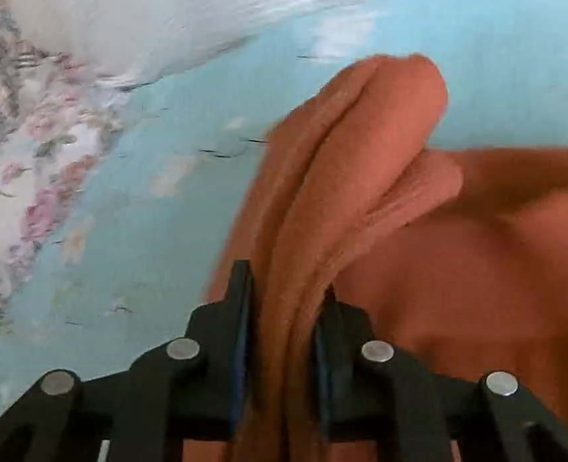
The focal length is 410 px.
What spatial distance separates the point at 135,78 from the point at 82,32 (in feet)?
0.40

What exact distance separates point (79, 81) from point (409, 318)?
75.2 centimetres

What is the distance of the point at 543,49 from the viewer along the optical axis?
197 millimetres

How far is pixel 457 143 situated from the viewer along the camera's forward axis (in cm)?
22.7

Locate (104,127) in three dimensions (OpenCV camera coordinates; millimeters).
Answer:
(-310, -170, 643)

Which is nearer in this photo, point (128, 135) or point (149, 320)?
point (149, 320)

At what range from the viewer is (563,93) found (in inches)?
7.12

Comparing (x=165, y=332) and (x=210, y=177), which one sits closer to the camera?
(x=165, y=332)

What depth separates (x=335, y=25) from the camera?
0.33 meters

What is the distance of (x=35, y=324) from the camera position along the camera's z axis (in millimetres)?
532

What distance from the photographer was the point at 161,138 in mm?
495

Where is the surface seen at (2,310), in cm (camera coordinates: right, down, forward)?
(-53.6, 17.6, 64.8)

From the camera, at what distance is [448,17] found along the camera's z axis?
25.8 centimetres

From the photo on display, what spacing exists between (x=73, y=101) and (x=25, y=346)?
17.44 inches

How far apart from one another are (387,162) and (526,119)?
0.15 meters

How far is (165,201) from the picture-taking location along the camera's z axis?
0.43 m

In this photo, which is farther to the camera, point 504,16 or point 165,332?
point 165,332

